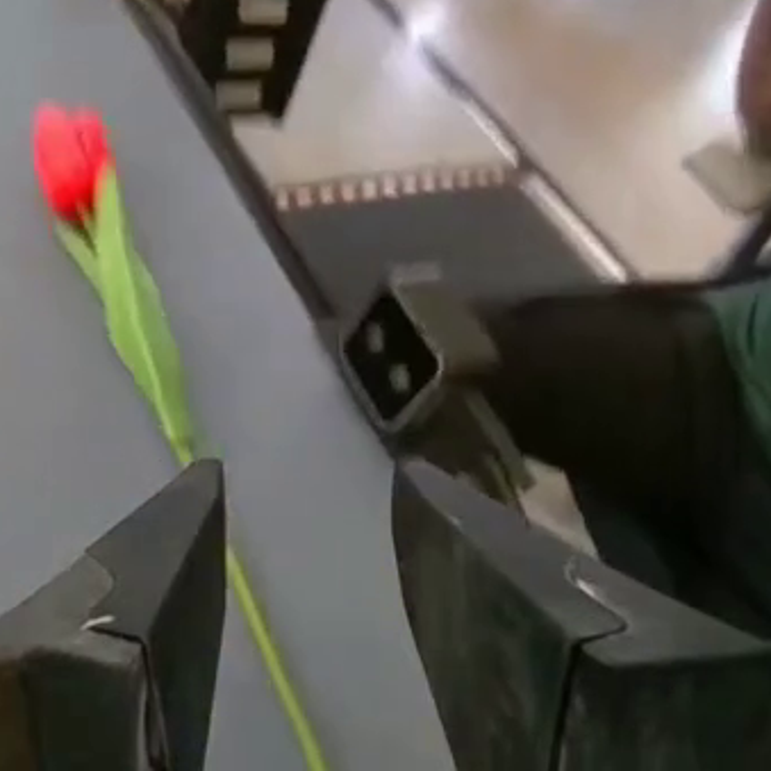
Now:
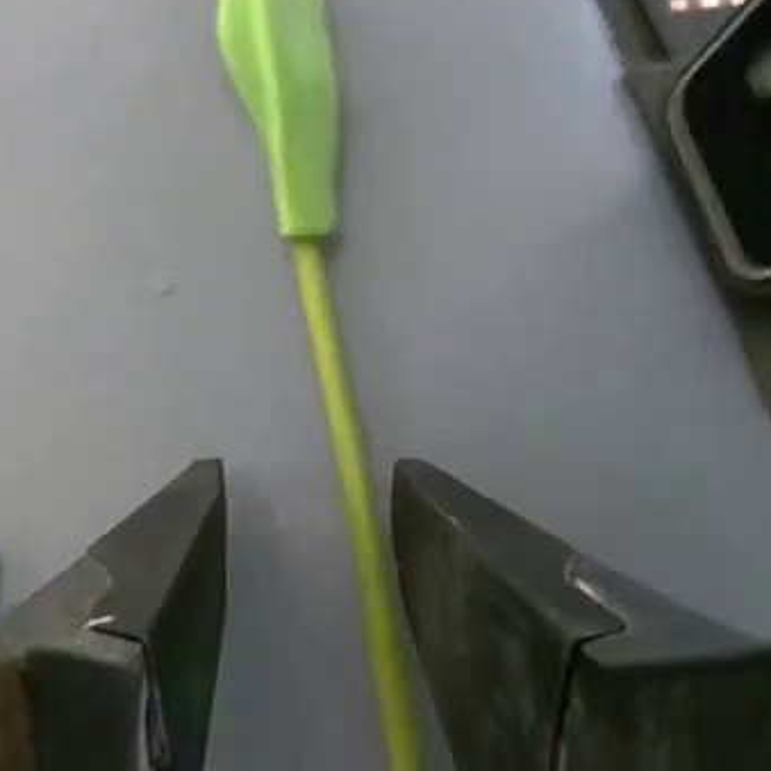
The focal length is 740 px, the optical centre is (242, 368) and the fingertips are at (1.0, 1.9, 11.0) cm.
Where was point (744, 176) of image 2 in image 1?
[373, 381]
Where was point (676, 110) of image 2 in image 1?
[341, 349]
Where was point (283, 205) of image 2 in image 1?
[166, 424]
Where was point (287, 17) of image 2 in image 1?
[150, 323]
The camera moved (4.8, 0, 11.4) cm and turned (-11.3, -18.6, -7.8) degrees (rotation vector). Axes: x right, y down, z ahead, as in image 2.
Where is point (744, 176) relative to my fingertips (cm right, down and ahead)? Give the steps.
Match in image 1: (373, 381)
Lens distortion: small
Without the rotation = (373, 381) rotated by (11.3, 18.6, 7.8) degrees = (658, 264)
Shift in y = 264 - 176 = 88 px
Pixels from centre = 264 - 368 = -104 px
Depth = (focal length * move down - pixels from centre * move ahead) / shift = (740 * 0 - (-104) * 11.4) / 88 = (0 - (-1185.6)) / 88 = 1185.6 / 88 = 13.5 cm
Right of the camera ~ 9.3 cm
Down from the camera ~ -3.6 cm
Offset = (right, down, depth) - fingertips = (9.3, -3.6, 13.5) - (1.0, 1.9, 11.0) = (8.3, -5.5, 2.5) cm
Between the fingers? no
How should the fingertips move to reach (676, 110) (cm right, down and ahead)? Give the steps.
Match in image 1: (341, 349)
Lens distortion: small
Without the rotation = (341, 349) rotated by (11.3, 18.6, 7.8) degrees = (625, 223)
Shift in y = 223 - 110 = 113 px
Pixels from centre = 223 - 368 = -145 px
Depth = (focal length * move down - pixels from centre * move ahead) / shift = (740 * 0 - (-145) * 11.4) / 113 = (0 - (-1653)) / 113 = 1653 / 113 = 14.6 cm
Right of the camera ~ 8.7 cm
Down from the camera ~ -5.2 cm
Offset = (right, down, depth) - fingertips = (8.7, -5.2, 14.6) - (1.0, 1.9, 11.0) = (7.7, -7.1, 3.6) cm
Between the fingers? no
